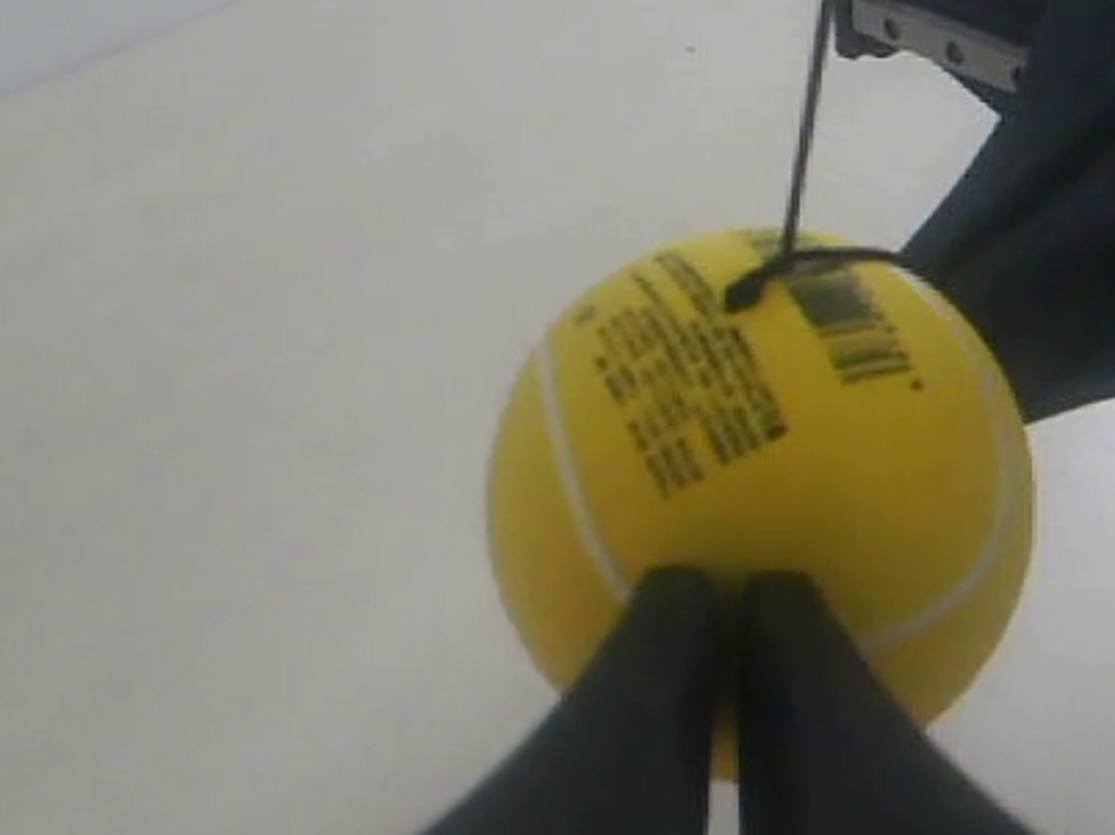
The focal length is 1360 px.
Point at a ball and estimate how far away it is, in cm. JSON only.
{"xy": [756, 482], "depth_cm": 13.2}
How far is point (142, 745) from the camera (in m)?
0.307
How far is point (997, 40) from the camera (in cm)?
24.9
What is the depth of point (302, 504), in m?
0.370
